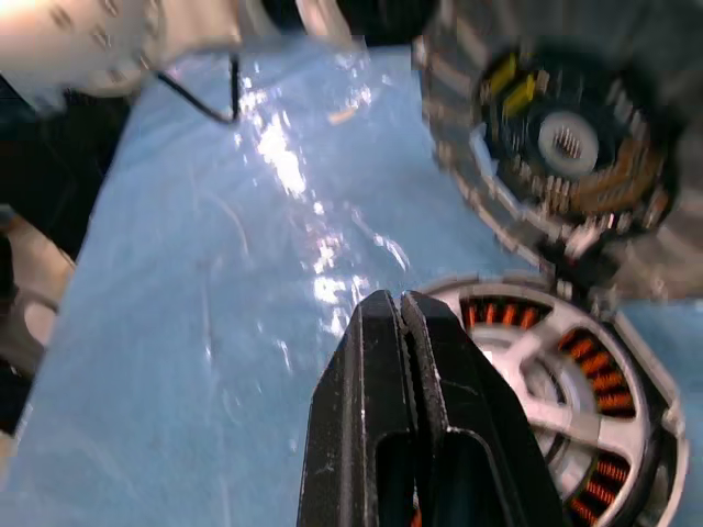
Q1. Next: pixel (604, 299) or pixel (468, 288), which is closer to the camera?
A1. pixel (604, 299)

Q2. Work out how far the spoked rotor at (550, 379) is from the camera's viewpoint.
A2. around 12.4 cm

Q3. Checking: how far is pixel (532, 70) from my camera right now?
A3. around 9.4 cm

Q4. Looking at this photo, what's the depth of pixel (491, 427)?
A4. around 6.0 cm

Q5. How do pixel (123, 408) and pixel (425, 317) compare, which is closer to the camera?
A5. pixel (425, 317)

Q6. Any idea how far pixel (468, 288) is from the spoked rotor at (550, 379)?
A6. around 3.6 cm

